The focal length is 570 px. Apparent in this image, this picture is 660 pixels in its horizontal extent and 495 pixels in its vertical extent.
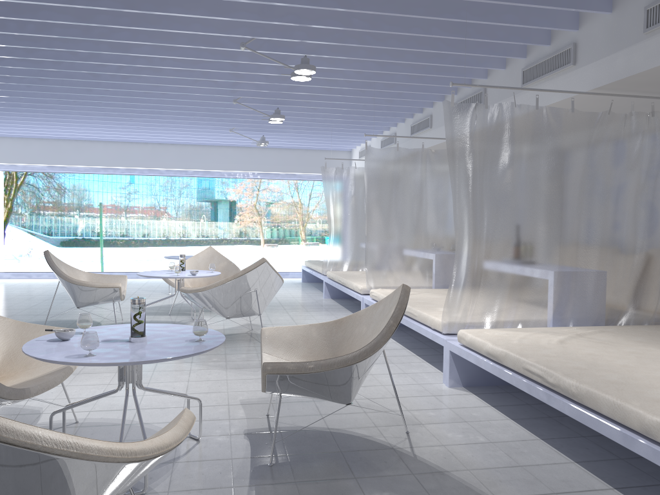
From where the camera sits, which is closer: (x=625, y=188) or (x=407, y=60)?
(x=625, y=188)

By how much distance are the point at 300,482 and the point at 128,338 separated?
965 millimetres

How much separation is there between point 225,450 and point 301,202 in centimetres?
1015

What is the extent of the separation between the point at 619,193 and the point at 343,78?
108 inches

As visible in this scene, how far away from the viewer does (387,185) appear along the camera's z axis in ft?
19.5

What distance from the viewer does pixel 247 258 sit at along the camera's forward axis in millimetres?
12425

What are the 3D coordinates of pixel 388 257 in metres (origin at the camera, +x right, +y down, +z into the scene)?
(0.61, 0.10, 5.96)

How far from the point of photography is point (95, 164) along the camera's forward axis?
1007 cm

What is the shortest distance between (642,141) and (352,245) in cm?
463

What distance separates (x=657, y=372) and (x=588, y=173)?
178cm

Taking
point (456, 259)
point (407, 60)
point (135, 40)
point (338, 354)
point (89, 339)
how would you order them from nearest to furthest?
point (89, 339), point (338, 354), point (456, 259), point (135, 40), point (407, 60)

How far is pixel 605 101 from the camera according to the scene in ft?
14.0

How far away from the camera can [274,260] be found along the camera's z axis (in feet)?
41.1

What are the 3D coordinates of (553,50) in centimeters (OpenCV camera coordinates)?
(171, -150, 436)

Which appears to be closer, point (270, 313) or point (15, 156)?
point (270, 313)

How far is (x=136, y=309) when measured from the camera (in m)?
2.44

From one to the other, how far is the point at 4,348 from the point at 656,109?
4.84 m

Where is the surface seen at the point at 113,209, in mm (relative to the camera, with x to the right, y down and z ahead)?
(-4483, -795, 11850)

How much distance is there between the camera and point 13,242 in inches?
453

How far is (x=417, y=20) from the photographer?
165 inches

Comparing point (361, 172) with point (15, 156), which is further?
point (15, 156)

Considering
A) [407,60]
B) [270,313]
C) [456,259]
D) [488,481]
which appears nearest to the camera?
[488,481]

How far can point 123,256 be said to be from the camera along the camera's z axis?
11.9 meters
